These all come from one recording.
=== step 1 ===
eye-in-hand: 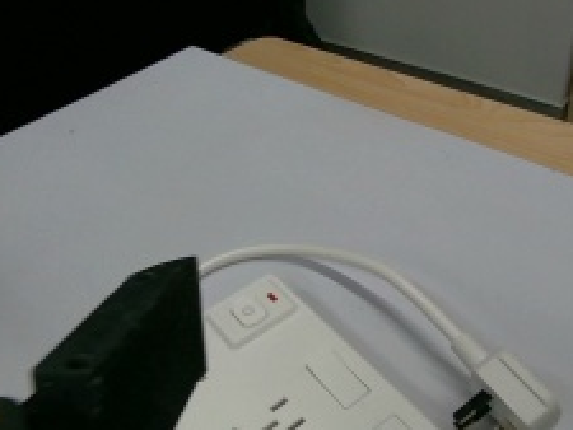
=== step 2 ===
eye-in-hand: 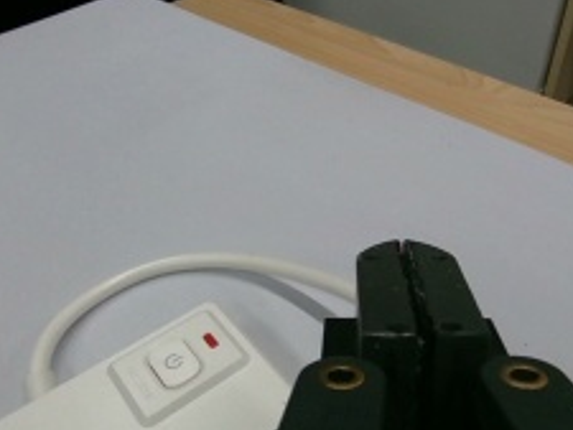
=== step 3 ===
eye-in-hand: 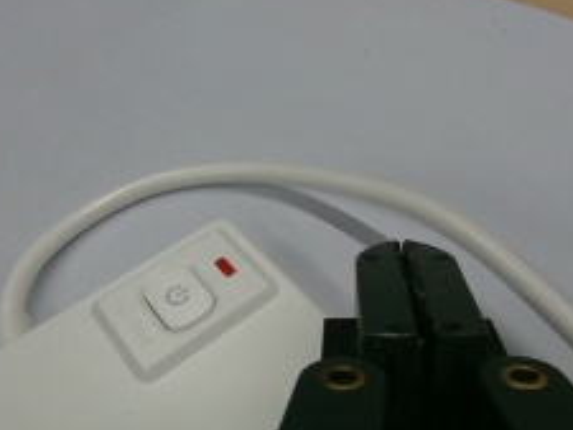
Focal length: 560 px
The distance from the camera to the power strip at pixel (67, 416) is 0.122 meters.
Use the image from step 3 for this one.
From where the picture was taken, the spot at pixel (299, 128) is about 0.220 meters away.
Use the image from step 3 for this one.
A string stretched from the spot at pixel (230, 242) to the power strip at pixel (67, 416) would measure 0.055 meters.
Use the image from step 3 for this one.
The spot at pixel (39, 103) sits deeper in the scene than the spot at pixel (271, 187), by 0.052 meters.
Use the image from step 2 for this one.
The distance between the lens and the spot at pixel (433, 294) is 0.084 meters.
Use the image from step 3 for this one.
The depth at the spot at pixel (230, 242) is 0.147 meters.
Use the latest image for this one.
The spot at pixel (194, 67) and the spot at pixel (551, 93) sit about 0.153 meters from each other.
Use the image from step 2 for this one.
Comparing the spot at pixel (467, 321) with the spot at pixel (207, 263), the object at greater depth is the spot at pixel (207, 263).
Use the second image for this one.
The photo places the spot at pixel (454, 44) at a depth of 1.459 meters.
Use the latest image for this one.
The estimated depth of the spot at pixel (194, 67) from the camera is 0.257 meters.
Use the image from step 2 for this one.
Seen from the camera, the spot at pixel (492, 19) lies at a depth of 1.354 meters.
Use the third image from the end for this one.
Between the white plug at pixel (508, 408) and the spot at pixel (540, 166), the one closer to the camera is the white plug at pixel (508, 408).
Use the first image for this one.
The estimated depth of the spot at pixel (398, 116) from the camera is 0.484 meters.
